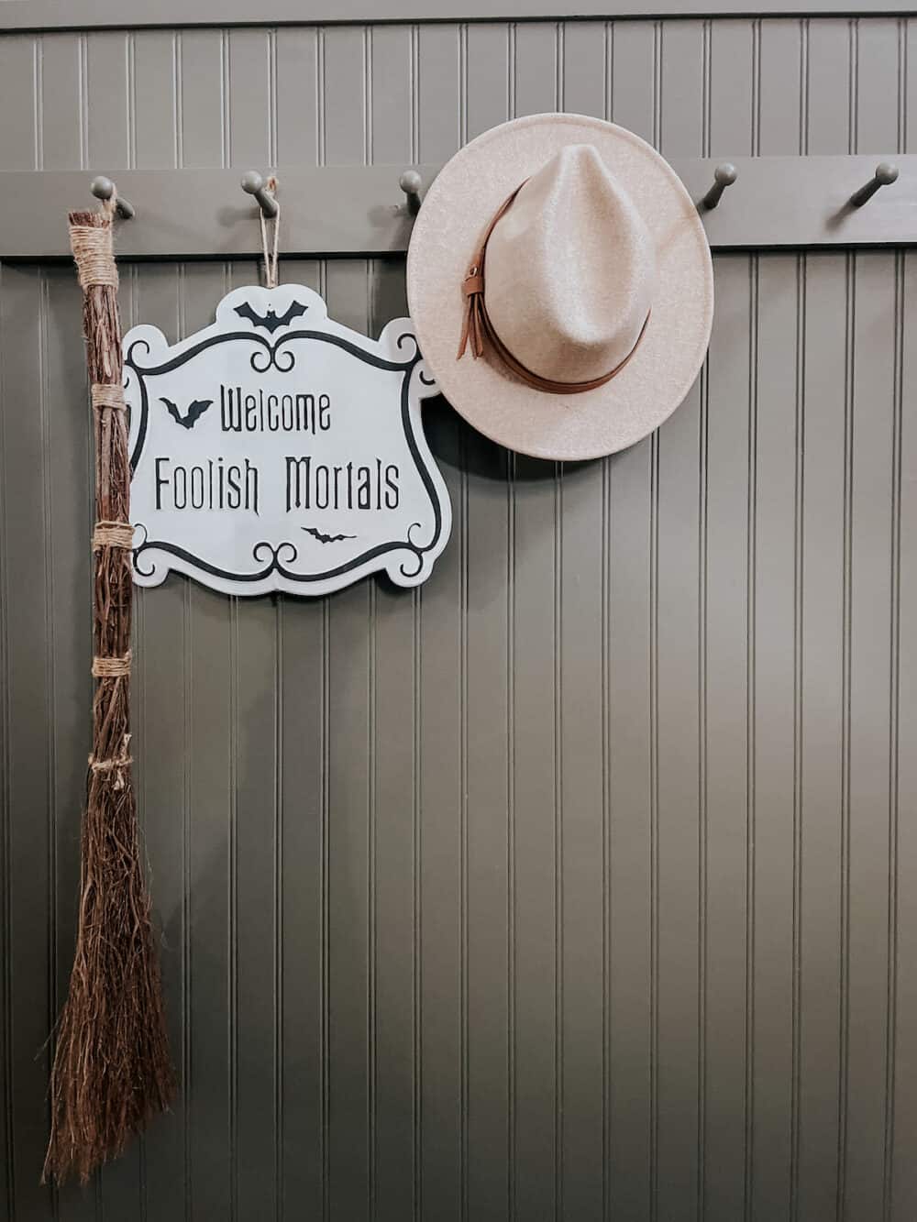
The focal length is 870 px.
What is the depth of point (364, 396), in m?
0.970
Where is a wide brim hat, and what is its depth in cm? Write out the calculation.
Position in the image: (669, 302)
Edges: (508, 124), (611, 451)
Size in the image = √((611 - 508)² + (451 - 124)²) = 343 px
Physical size ≈ 36.0 cm
Distance = focal length · physical size / size in the image = 870 · 36.0 / 343 = 91.3 cm
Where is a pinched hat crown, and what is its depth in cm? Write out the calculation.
Position in the image: (568, 271)
Edges: (564, 381), (576, 144)
Size in the image = √((576 - 564)² + (381 - 144)²) = 237 px
Physical size ≈ 22.9 cm
Distance = focal length · physical size / size in the image = 870 · 22.9 / 237 = 84.1 cm
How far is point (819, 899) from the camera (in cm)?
99.4
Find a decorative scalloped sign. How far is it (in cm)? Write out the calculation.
Position in the image: (281, 451)
Edges: (127, 400), (449, 505)
Size in the image = √((449 - 127)² + (505 - 400)²) = 339 px
Physical size ≈ 38.0 cm
Distance = focal length · physical size / size in the image = 870 · 38.0 / 339 = 97.5 cm
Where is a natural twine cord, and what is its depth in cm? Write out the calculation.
Position in the image: (277, 238)
Edges: (270, 287), (271, 175)
Size in the image = √((271 - 270)² + (287 - 175)²) = 112 px
Physical size ≈ 12.5 cm
Distance = focal length · physical size / size in the image = 870 · 12.5 / 112 = 97.1 cm
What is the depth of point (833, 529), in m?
0.990
